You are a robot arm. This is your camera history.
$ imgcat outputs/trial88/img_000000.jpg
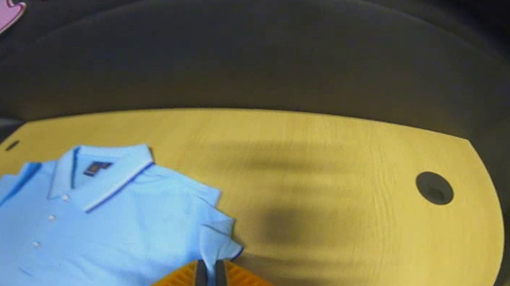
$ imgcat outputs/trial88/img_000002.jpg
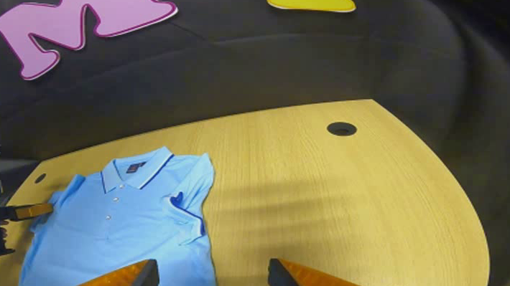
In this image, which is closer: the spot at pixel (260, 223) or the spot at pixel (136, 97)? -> Looking at the spot at pixel (260, 223) and the spot at pixel (136, 97), the camera sits closer to the spot at pixel (260, 223).
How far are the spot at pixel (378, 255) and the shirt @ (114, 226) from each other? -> Taking depth into account, the spot at pixel (378, 255) and the shirt @ (114, 226) are 41.0 centimeters apart.
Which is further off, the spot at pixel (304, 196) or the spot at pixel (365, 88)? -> Between the spot at pixel (304, 196) and the spot at pixel (365, 88), the more distant from the lens is the spot at pixel (365, 88).
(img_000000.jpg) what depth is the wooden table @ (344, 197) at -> The camera is separated from the wooden table @ (344, 197) by 22.1 centimeters.
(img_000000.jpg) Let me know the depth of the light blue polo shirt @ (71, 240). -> The light blue polo shirt @ (71, 240) sits 14.9 centimeters from the camera.
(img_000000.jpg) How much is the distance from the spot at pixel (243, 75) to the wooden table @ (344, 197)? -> In the real scene, the spot at pixel (243, 75) and the wooden table @ (344, 197) are separated by 21.4 centimeters, point to point.
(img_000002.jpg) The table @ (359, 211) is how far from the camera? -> The table @ (359, 211) sits 27.1 centimeters from the camera.
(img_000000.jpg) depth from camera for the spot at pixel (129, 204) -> Relative to the camera, the spot at pixel (129, 204) sits at a depth of 19.8 centimeters.
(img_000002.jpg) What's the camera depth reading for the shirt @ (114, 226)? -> The z-distance from the camera to the shirt @ (114, 226) is 27.9 centimeters.
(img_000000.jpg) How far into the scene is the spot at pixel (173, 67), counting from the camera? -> From where the picture was taken, the spot at pixel (173, 67) is about 27.2 centimeters away.
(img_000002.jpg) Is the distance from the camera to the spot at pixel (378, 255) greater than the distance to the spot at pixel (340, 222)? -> No
